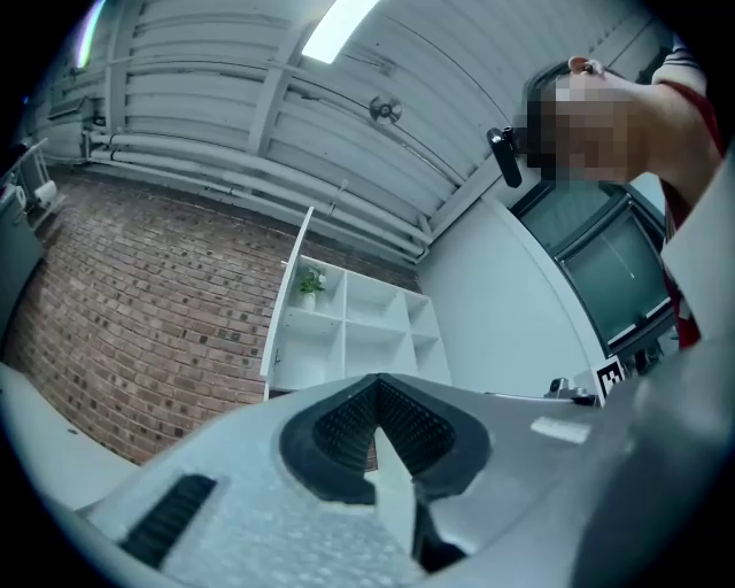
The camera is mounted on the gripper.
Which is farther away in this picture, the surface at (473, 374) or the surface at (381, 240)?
the surface at (381, 240)

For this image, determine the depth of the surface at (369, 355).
roughly 1.07 meters

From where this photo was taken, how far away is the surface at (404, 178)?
roughly 1.47 meters

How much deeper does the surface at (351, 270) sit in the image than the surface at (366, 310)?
roughly 0.26 meters

